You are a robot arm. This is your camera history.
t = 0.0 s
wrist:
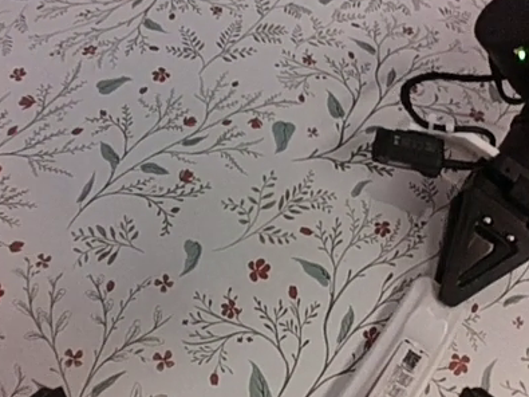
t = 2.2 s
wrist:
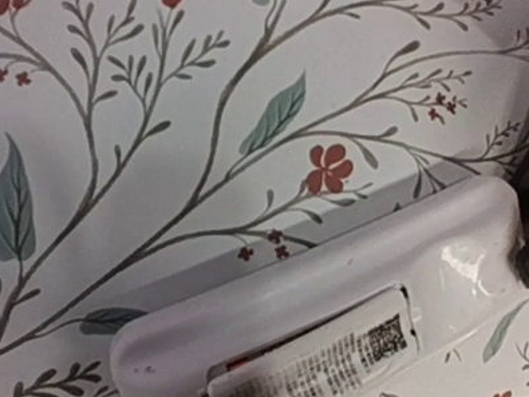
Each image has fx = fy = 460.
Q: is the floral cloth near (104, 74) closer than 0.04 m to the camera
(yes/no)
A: no
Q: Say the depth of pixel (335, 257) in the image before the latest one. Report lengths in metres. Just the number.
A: 0.337
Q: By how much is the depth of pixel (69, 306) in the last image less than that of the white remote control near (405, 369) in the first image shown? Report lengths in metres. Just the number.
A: 0.180
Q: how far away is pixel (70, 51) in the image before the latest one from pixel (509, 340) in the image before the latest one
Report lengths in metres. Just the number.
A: 0.472
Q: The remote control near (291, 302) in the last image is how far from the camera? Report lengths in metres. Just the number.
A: 0.110
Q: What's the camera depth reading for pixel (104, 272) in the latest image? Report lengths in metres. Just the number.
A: 0.114
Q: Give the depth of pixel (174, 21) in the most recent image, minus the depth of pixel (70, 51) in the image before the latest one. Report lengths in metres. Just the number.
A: -0.288
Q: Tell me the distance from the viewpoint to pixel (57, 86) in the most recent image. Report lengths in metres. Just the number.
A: 0.107
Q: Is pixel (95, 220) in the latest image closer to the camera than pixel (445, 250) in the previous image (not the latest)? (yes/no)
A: yes
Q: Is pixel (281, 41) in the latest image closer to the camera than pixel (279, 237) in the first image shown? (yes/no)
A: yes
